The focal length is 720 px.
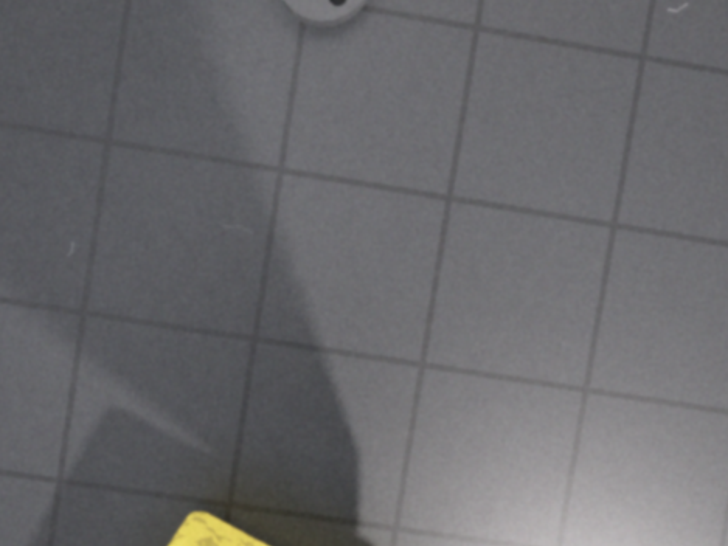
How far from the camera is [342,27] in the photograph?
0.157 meters

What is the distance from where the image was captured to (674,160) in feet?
0.517

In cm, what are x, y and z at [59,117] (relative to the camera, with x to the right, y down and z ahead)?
(-6.5, -3.3, 15.6)

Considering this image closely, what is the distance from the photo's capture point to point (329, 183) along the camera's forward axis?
0.157m

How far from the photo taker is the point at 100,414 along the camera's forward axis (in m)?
0.156

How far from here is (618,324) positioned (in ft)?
0.517

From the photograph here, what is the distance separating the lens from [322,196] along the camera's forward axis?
0.514ft

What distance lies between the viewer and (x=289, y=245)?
157 millimetres

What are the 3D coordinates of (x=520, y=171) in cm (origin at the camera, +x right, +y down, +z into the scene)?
(3.4, -2.2, 15.7)

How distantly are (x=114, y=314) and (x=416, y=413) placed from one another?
69mm

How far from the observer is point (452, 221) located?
15.7 cm

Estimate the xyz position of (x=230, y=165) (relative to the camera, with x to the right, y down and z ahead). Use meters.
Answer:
(-0.029, -0.023, 0.156)

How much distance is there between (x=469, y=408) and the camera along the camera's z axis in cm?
15.7
